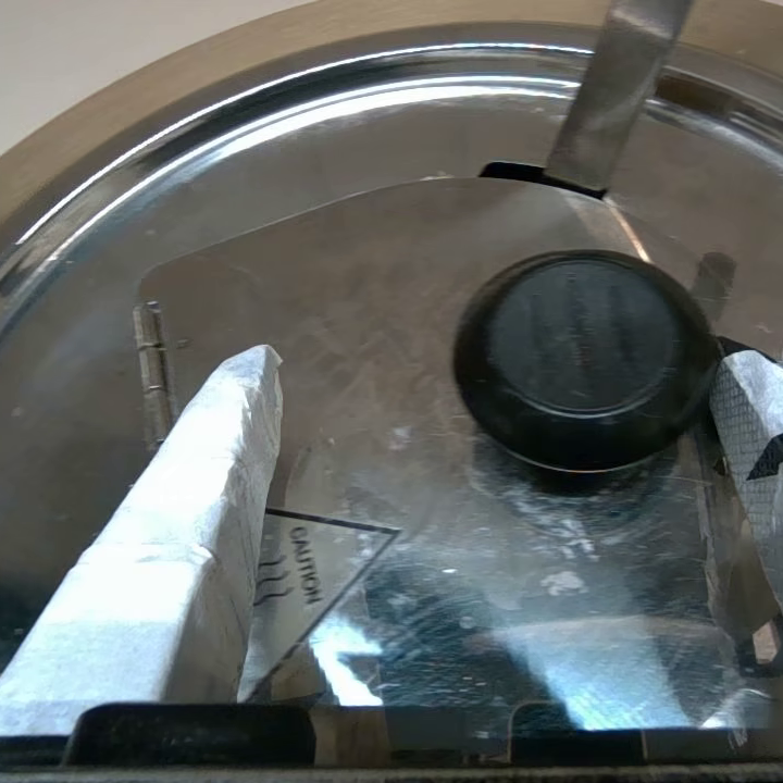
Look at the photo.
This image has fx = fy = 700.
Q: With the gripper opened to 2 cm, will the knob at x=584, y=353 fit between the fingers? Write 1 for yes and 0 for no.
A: 0
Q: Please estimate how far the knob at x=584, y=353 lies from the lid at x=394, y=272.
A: about 5.2 cm
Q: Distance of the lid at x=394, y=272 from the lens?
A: about 14.6 cm
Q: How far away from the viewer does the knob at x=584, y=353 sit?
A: about 11.0 cm
